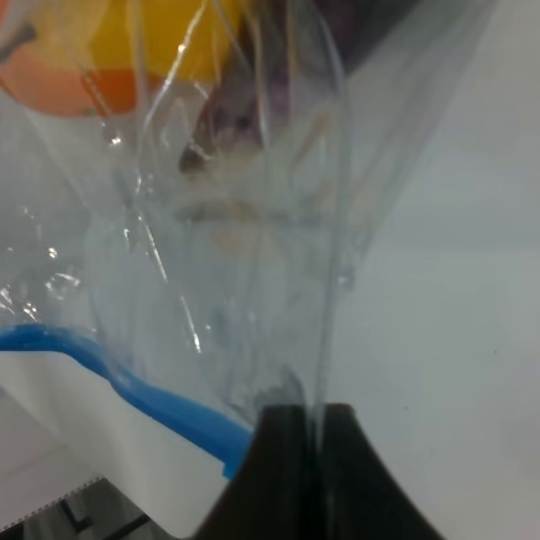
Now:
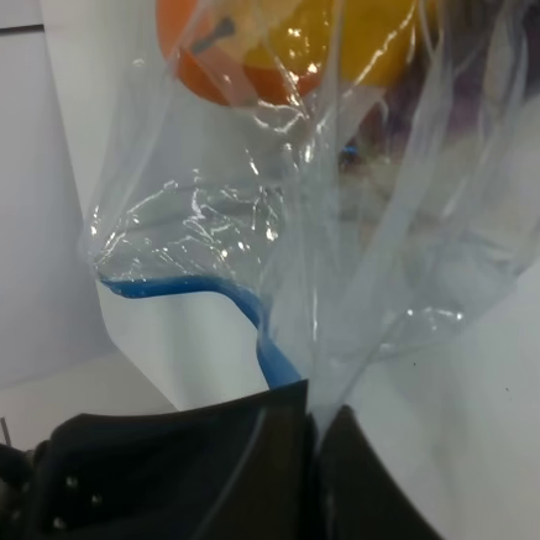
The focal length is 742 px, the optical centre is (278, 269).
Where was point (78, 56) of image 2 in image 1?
out of view
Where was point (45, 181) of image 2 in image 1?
out of view
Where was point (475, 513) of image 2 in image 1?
hidden
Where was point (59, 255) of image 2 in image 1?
out of view
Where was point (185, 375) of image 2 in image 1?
[72, 415]
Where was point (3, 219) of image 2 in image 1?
out of view
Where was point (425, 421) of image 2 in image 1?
hidden
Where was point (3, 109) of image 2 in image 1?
out of view
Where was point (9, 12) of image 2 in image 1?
out of view
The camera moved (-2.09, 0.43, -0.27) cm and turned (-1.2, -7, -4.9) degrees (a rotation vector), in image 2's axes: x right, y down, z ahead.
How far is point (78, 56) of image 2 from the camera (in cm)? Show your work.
In image 1: out of view, so can't triangulate
Depth ~ 61.1 cm
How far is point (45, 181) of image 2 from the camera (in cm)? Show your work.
In image 1: out of view, so can't triangulate
Depth ~ 74.4 cm
